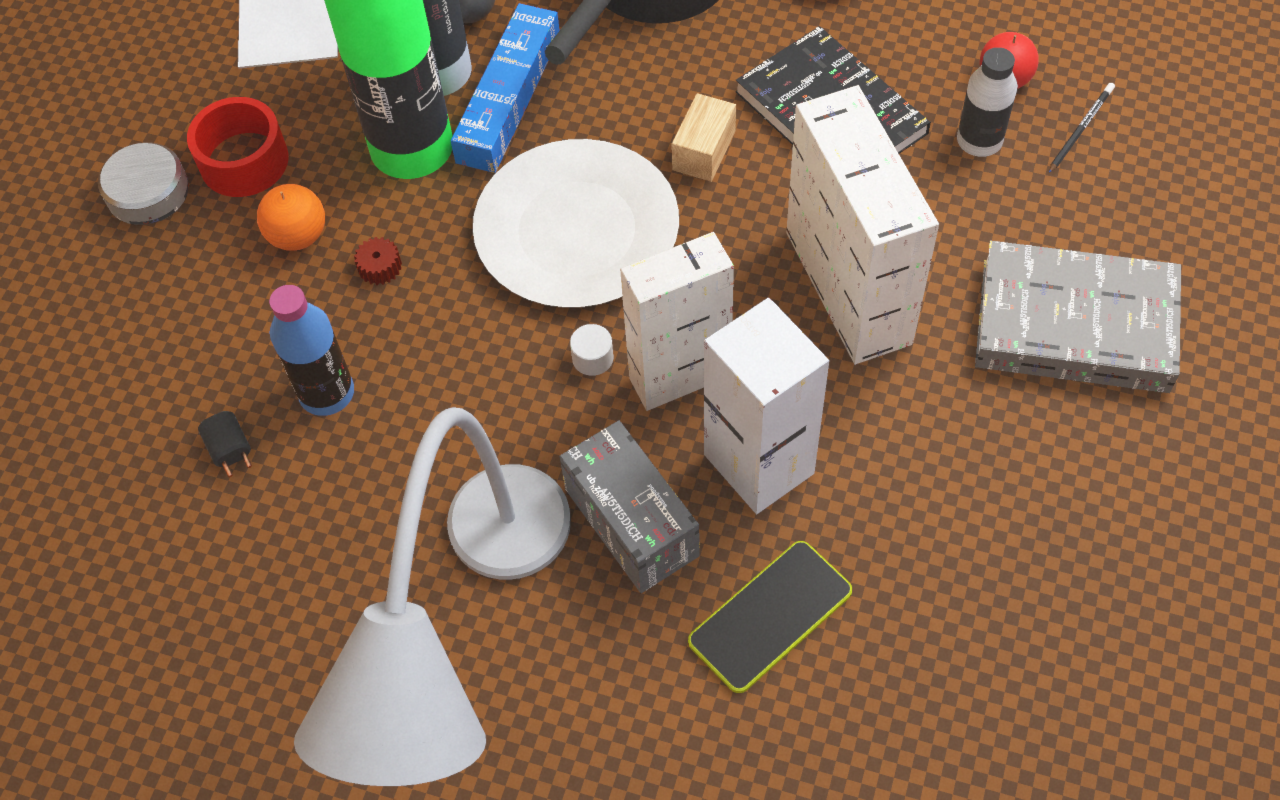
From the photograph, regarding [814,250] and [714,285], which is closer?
[714,285]

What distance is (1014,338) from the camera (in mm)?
1444

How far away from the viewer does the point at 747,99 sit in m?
1.64

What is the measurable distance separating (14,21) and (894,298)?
3.413 ft

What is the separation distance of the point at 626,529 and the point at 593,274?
0.32 metres

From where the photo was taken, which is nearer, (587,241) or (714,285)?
(714,285)

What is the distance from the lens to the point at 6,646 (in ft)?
4.48

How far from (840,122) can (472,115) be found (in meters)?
0.42

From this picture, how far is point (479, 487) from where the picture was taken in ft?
4.61

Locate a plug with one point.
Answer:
(225, 440)

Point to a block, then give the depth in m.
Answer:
(703, 137), 1.562 m

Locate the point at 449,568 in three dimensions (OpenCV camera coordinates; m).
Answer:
(-0.170, 0.150, 1.388)

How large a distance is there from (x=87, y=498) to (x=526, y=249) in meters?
0.48

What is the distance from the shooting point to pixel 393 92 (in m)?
1.49

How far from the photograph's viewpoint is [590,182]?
158.9cm

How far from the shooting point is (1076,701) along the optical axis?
1306mm

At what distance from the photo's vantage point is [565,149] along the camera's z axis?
1.60 metres

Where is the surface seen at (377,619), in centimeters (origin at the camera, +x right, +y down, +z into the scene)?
(-16.8, 14.1, 99.7)

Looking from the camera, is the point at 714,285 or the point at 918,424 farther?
the point at 918,424
